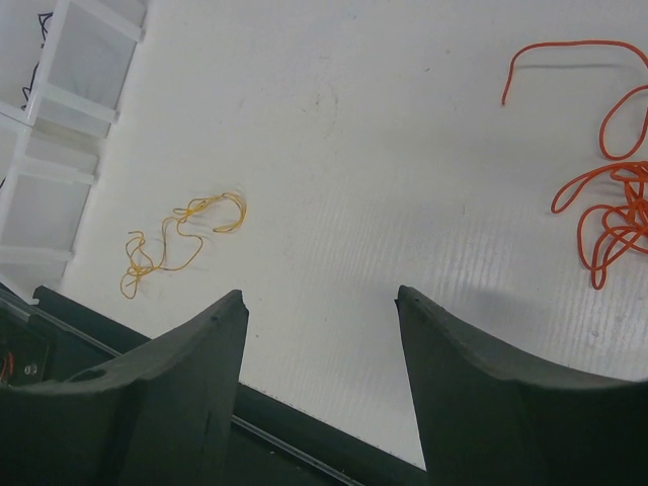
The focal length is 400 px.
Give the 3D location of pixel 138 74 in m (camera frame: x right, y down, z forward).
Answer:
(-0.197, -0.183, 0.412)

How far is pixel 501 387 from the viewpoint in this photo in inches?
2.49

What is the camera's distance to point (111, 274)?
404mm

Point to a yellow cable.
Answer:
[182,238]

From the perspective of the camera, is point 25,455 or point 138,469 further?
point 138,469

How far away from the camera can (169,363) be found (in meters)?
0.079

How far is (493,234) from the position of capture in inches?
9.55

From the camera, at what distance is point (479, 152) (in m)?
0.250

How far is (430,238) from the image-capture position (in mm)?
260

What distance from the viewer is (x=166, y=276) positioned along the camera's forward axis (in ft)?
1.204

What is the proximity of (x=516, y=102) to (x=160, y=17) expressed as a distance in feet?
1.190

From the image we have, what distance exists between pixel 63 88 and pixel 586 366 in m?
0.471

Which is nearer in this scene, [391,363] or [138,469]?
[138,469]

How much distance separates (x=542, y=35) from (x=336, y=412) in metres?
0.279

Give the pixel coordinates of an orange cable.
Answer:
[605, 208]

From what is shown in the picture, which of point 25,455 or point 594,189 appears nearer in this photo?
point 25,455

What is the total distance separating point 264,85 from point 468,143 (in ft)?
0.586

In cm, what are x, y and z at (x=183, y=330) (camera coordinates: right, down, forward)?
(-3.6, 2.1, 10.2)

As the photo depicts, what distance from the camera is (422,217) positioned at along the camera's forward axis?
263mm
